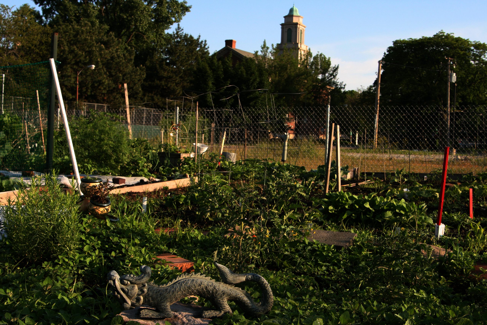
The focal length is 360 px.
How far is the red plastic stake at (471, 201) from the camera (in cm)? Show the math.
Edges: (470, 188), (471, 218)
Real size ≈ 36.0 cm
Size in pixels = √((471 − 470)² + (218 − 188)²) = 30 px
Depth = focal length × real size / size in pixels = 360 × 36.0 / 30 = 432.0 cm
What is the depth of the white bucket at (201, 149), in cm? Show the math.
Edges: (193, 146), (208, 146)
Real size ≈ 39.2 cm
Size in pixels = 208 − 193 = 15 px
Depth = focal length × real size / size in pixels = 360 × 39.2 / 15 = 940.8 cm
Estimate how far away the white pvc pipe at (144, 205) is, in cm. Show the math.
Edges: (144, 196), (144, 213)
Real size ≈ 19.6 cm
Size in pixels = 213 − 196 = 17 px
Depth = focal length × real size / size in pixels = 360 × 19.6 / 17 = 415.1 cm
